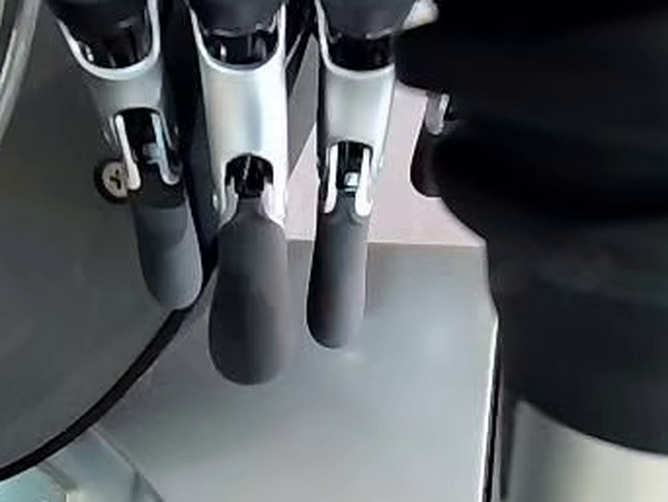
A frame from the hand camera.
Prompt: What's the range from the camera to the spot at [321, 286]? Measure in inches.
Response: 5.7 inches

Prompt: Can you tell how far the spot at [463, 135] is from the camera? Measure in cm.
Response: 6.3 centimeters

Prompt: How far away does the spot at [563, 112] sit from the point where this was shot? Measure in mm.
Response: 51 millimeters

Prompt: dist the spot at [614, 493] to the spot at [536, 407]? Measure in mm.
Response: 12 millimeters

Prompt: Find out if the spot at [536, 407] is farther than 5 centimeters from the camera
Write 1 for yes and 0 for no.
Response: 1

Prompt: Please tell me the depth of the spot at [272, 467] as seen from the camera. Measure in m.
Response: 0.206 meters

